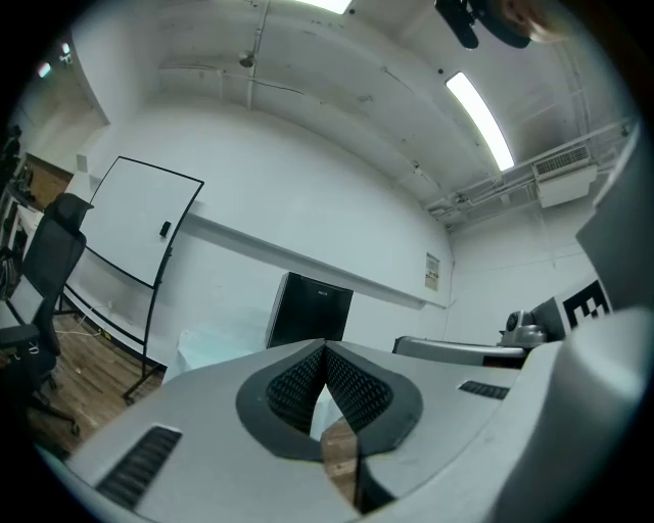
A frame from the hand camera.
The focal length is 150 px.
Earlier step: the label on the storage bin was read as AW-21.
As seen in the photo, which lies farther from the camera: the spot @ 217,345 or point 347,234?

That's point 347,234.

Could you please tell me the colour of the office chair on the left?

Black

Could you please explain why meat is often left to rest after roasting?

Resting lets the juices settle back through the meat, so it stays moister when it is cut.

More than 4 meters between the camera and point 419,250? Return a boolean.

false

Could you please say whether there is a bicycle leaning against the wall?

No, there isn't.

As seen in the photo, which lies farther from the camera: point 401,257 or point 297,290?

I think point 401,257.

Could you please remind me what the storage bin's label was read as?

AW-21

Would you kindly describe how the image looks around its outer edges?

The view is strongly curved by a wide-angle lens, with dark, rounded corners.

